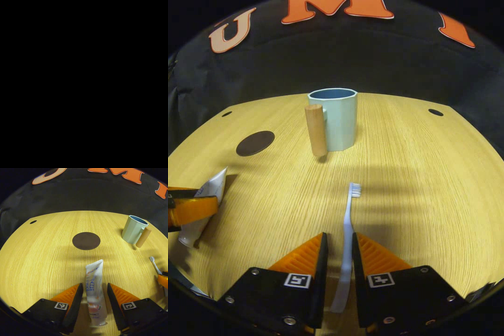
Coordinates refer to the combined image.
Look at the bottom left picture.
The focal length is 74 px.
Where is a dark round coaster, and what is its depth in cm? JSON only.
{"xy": [86, 241], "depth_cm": 22.0}
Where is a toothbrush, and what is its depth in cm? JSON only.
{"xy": [152, 260], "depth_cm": 19.2}
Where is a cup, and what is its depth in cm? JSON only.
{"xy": [132, 229], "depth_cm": 19.7}
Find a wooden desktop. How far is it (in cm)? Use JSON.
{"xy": [38, 256], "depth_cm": 16.5}
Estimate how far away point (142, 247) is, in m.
0.236
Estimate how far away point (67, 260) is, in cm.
17.0
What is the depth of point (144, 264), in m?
0.186
